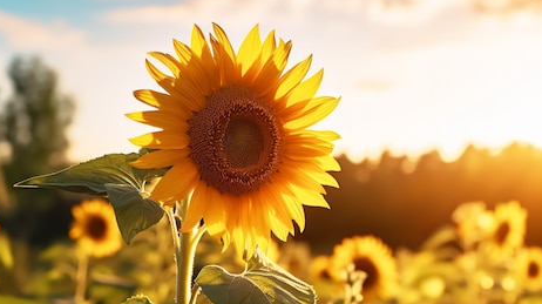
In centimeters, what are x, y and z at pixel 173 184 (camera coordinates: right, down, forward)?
(-20, 7, 167)

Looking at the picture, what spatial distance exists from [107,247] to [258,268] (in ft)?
11.8

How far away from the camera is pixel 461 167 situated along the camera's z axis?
14776 millimetres

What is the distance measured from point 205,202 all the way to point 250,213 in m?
0.12

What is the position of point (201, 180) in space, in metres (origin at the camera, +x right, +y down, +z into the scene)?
(-0.15, 0.06, 1.75)

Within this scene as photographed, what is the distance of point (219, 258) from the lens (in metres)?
4.57

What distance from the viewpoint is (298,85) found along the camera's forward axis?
180 centimetres

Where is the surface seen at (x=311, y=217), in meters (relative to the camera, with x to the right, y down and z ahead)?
(0.80, 1.31, 16.06)

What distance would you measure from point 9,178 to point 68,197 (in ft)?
45.5

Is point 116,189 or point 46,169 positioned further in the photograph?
point 46,169

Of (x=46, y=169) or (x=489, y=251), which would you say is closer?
(x=489, y=251)

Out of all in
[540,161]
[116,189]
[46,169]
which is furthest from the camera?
[46,169]

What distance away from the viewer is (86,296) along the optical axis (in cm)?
447

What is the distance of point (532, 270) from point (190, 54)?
16.9 ft

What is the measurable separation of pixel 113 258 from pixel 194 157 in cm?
642

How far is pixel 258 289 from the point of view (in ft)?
4.93

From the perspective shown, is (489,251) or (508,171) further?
(508,171)

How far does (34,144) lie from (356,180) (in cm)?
2780

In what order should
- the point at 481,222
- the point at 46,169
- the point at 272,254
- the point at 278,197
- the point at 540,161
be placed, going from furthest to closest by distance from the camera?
the point at 46,169 → the point at 540,161 → the point at 481,222 → the point at 272,254 → the point at 278,197

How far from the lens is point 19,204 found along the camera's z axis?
33512 millimetres

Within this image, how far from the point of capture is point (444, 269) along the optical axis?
4862mm

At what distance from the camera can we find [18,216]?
33.8m

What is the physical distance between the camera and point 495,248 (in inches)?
232
